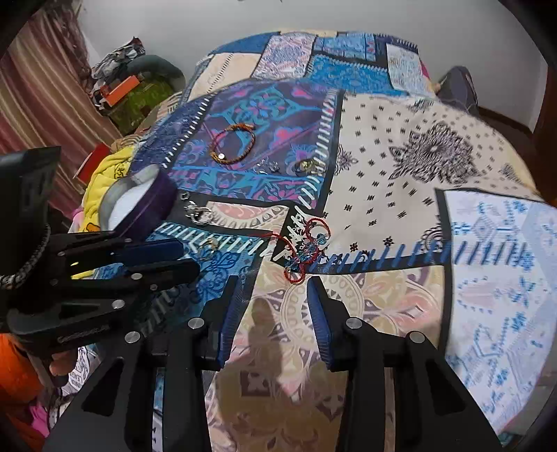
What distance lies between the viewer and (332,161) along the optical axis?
0.204m

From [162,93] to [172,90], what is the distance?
0.442ft

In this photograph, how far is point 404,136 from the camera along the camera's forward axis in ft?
0.599

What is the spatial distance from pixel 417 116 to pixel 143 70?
177.0cm

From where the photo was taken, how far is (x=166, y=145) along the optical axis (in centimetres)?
28.9

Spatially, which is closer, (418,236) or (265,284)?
(418,236)

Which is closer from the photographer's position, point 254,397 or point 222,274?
point 254,397

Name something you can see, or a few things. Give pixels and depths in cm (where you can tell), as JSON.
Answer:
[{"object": "yellow cloth", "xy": [104, 181], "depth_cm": 46.6}, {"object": "dark bag", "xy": [456, 87]}]

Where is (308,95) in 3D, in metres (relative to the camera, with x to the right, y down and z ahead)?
(0.050, -0.179, 0.244)

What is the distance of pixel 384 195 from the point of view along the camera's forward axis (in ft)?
0.509

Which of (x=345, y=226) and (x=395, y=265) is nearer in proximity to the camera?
(x=395, y=265)

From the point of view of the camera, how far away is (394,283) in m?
0.105

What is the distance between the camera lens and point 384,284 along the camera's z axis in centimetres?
11.0

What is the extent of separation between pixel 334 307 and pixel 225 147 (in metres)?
0.224

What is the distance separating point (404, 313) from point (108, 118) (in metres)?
2.110

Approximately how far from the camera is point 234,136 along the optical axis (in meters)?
0.250

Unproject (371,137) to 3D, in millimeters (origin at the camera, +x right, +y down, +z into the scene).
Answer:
(106, -98, 195)

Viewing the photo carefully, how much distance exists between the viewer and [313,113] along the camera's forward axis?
22.5 centimetres
